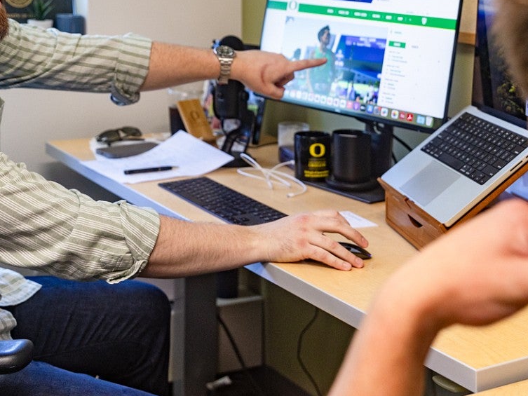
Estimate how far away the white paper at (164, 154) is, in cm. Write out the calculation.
Endpoints: (85, 165), (221, 150)
Physical size ≈ 35.4 cm
Apparent size = √((221 − 85)² + (165 − 150)²) = 137 px
Focal length ≈ 920 px
Distance from the camera = focal length × physical size / apparent size = 920 × 35.4 / 137 = 237.7 cm
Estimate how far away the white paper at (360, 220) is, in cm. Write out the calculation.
Endpoints: (339, 211), (373, 227)
Physical size ≈ 7.4 cm
Apparent size = √((373 − 339)² + (227 − 211)²) = 38 px
Distance from the camera = focal length × physical size / apparent size = 920 × 7.4 / 38 = 179.2 cm
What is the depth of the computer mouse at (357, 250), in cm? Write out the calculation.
Endpoints: (340, 241), (371, 258)
Physical size ≈ 6.2 cm
Apparent size = √((371 − 340)² + (258 − 241)²) = 35 px
Distance from the camera = focal length × physical size / apparent size = 920 × 6.2 / 35 = 163.0 cm
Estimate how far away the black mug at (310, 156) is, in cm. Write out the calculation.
Endpoints: (312, 130), (312, 182)
Physical size ≈ 11.9 cm
Apparent size = 182 − 130 = 52 px
Distance from the camera = focal length × physical size / apparent size = 920 × 11.9 / 52 = 210.5 cm
